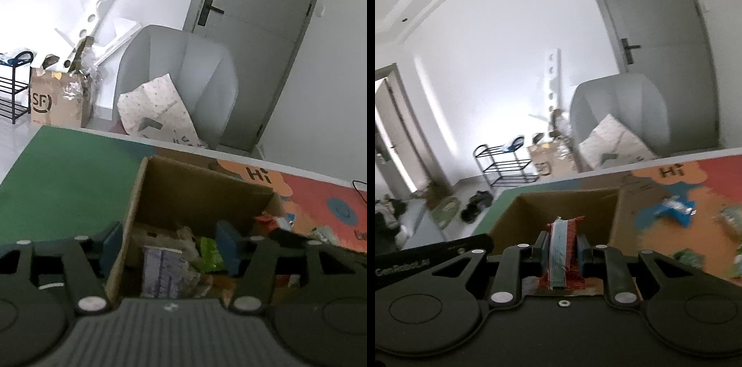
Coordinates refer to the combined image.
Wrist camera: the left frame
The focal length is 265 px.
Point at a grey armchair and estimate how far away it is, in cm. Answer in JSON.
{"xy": [184, 75], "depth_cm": 103.1}
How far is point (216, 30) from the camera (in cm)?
168.4
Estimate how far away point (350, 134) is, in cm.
114.5
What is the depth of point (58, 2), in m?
1.48
